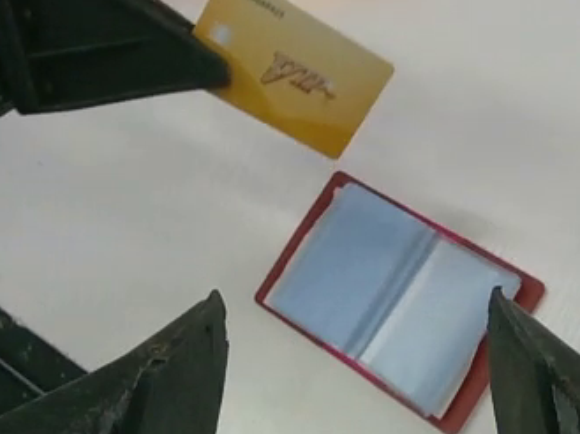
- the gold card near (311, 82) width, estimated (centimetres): 5
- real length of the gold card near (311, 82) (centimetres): 8
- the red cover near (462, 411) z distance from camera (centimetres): 39
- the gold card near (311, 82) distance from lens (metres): 0.31
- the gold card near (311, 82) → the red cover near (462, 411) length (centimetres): 21
